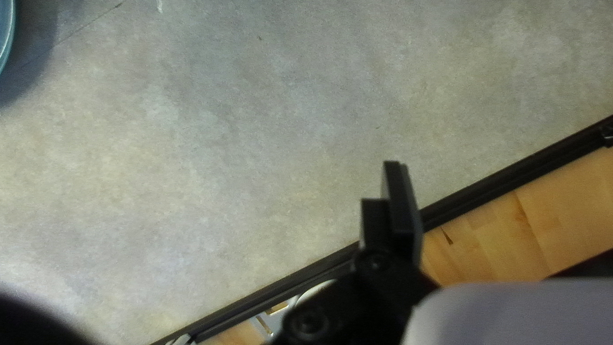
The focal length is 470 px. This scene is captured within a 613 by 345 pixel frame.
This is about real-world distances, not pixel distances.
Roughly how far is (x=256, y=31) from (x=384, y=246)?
31.7 cm

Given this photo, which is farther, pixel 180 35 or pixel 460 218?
pixel 460 218

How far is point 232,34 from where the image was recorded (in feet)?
1.291

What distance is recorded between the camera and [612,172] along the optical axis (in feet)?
1.489

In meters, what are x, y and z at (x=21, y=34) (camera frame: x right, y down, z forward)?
(-0.237, -0.115, 0.396)

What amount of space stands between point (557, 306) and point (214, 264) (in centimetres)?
44.8

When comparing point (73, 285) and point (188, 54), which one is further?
point (73, 285)

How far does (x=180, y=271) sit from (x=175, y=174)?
4.38 inches

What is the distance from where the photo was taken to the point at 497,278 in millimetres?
511

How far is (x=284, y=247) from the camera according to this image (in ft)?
1.591

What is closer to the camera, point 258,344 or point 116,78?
point 116,78

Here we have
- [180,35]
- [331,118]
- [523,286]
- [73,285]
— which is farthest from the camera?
[73,285]

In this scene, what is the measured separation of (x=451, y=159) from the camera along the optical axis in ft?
1.455

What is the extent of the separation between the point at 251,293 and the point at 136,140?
0.199 metres

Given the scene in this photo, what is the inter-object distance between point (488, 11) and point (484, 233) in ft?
0.741

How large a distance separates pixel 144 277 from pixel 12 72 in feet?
0.753

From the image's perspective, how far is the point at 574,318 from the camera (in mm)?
71

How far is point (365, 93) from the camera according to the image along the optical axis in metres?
0.416

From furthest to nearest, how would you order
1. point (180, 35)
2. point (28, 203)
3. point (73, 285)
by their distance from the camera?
1. point (73, 285)
2. point (28, 203)
3. point (180, 35)

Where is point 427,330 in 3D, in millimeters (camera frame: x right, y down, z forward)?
(18, 24, 72)

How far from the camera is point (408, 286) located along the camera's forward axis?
0.320ft

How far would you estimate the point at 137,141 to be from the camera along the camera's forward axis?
17.14 inches

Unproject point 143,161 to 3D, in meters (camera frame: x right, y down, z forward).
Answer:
(-0.151, -0.011, 0.444)
